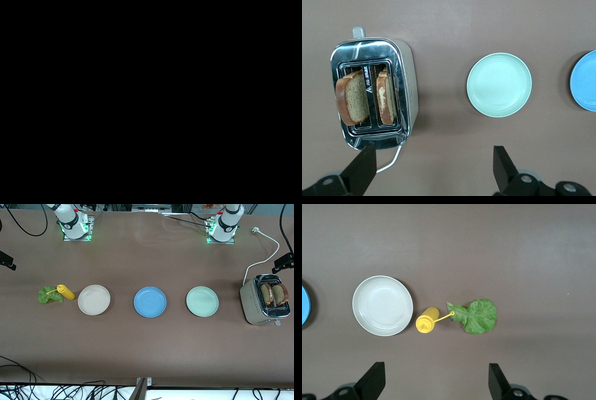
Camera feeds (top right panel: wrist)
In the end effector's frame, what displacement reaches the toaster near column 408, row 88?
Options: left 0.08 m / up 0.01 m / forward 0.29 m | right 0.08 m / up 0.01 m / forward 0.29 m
left 0.08 m / up 0.01 m / forward 0.29 m
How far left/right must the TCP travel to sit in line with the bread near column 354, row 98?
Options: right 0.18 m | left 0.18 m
left 0.18 m
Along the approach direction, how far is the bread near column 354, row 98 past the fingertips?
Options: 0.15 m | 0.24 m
0.24 m
